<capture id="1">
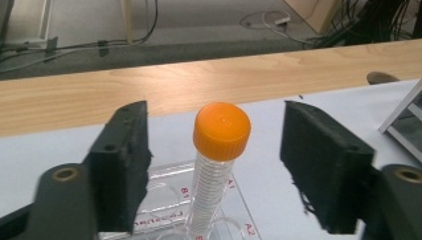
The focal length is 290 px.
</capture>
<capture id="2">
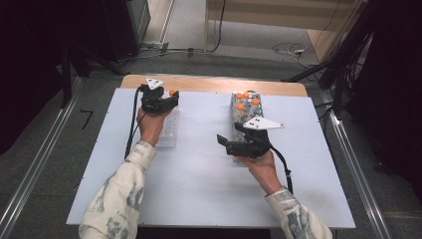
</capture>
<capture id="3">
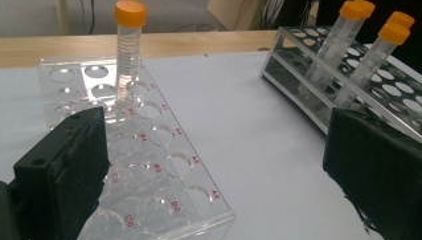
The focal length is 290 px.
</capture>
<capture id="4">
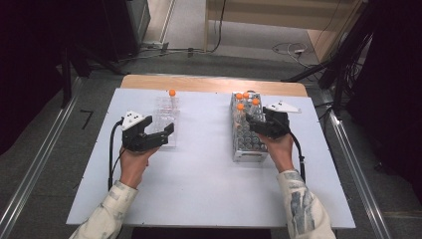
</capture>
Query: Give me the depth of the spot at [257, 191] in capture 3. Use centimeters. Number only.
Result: 25.6
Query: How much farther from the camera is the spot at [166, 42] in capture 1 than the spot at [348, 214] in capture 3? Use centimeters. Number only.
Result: 126.9
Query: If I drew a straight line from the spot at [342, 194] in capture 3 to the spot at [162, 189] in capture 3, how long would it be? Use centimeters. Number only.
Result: 20.1
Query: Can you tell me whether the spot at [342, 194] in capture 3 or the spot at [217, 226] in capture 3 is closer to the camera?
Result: spot at [217, 226] in capture 3
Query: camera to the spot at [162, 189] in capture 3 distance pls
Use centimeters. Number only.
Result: 15.1
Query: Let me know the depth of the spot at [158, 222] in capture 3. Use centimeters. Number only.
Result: 13.6
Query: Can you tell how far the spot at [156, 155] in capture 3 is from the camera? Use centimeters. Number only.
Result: 16.6
